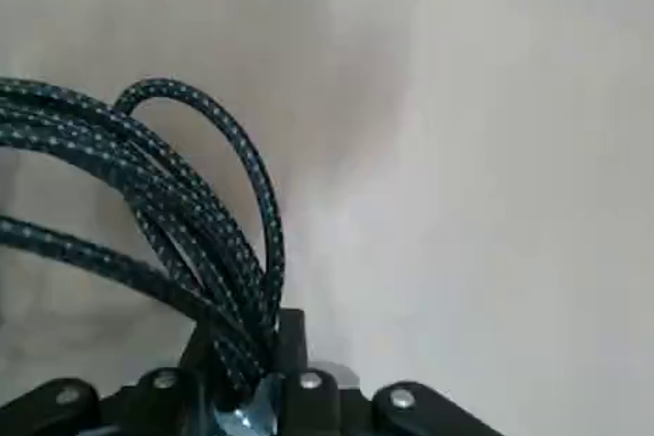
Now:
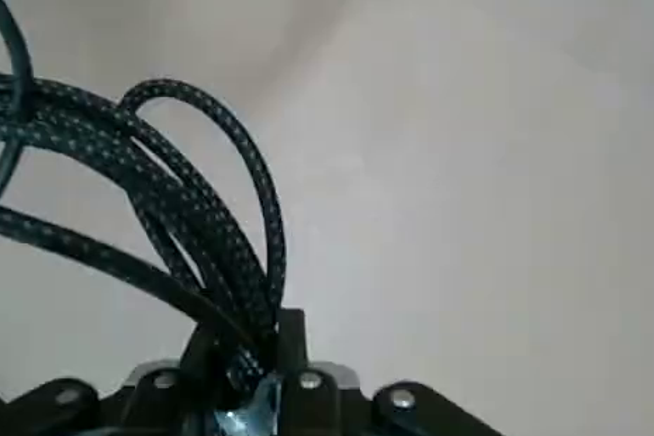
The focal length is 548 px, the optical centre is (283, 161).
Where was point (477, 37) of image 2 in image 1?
[558, 59]
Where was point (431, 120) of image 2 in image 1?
[516, 205]
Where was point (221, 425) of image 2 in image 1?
moved
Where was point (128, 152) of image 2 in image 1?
moved
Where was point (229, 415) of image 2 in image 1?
moved
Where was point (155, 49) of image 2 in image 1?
[52, 206]
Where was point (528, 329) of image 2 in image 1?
out of view
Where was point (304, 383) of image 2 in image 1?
on the gripper
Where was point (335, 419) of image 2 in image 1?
on the gripper
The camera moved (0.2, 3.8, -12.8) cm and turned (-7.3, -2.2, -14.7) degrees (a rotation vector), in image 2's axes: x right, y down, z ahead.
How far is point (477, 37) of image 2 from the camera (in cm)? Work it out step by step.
Same point in image 1: (558, 59)
Lens distortion: small
Corrected for the turn = (558, 59) rotated by (7.3, 2.2, 14.7) degrees = (619, 63)
Disparity in x = 619 − 477 = 142 px
Pixels from centre = 619 − 283 = 336 px
Depth = (focal length × move right − pixels from centre × move ahead) / disparity = (548 × 0.2 − 336 × (-12.8)) / 142 = (109.6 − (-4300.8)) / 142 = 4410.4 / 142 = 31.1 cm
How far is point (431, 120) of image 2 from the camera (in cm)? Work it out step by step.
Same point in image 1: (516, 205)
Lens distortion: small
Corrected for the turn = (516, 205) rotated by (7.3, 2.2, 14.7) degrees = (529, 197)
Disparity in x = 529 − 431 = 98 px
Pixels from centre = 529 − 283 = 246 px
Depth = (focal length × move right − pixels from centre × move ahead) / disparity = (548 × 0.2 − 246 × (-12.8)) / 98 = (109.6 − (-3148.8)) / 98 = 3258.4 / 98 = 33.2 cm
